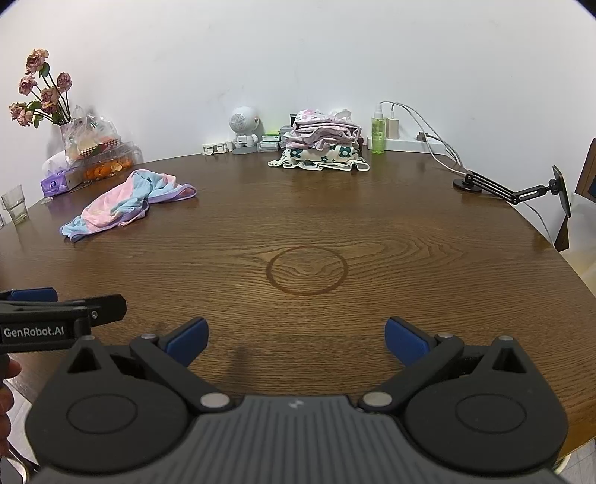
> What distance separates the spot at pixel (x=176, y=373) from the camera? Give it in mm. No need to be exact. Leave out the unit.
64
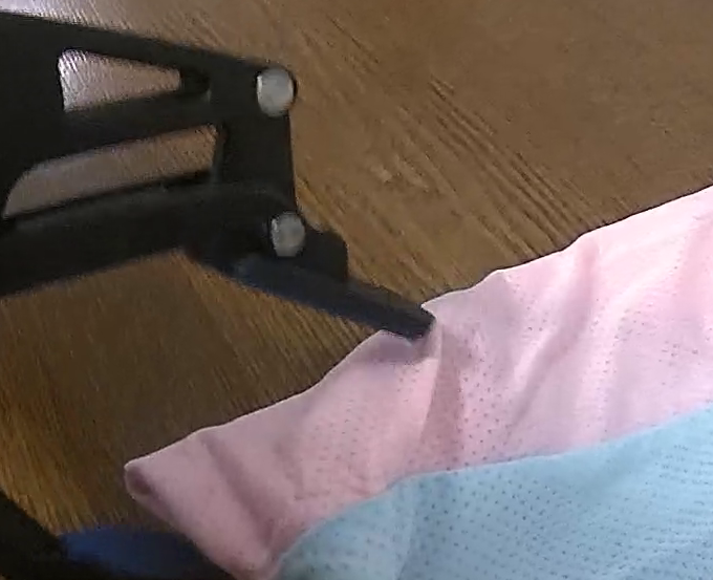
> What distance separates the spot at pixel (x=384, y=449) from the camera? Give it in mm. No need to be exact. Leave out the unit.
192
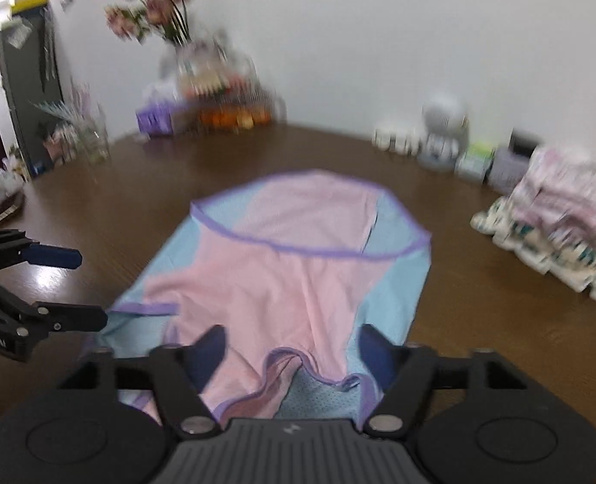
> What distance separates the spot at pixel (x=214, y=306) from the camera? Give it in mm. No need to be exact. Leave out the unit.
275
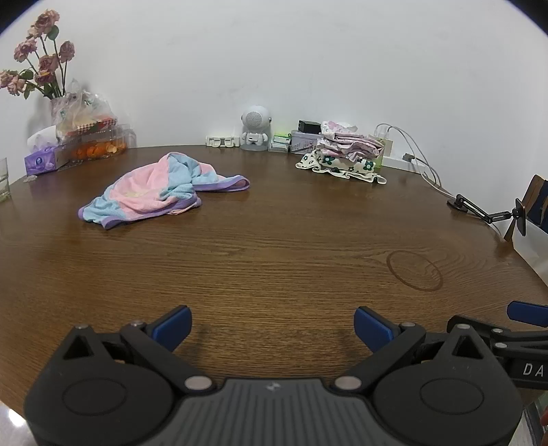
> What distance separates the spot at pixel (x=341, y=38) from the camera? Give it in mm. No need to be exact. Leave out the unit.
552
